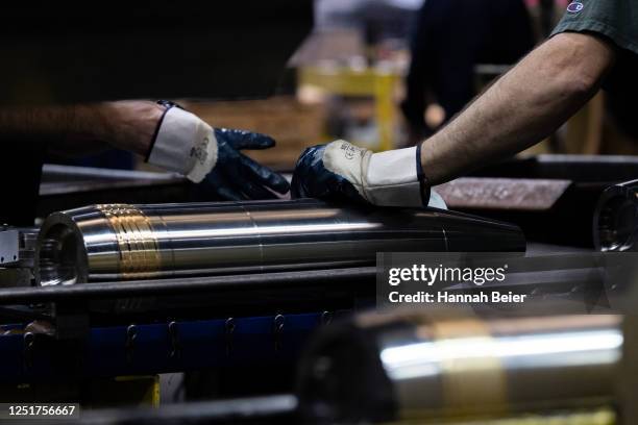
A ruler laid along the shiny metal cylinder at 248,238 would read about sixty-five centimetres.
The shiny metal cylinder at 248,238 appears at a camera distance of two hundred fifteen centimetres.
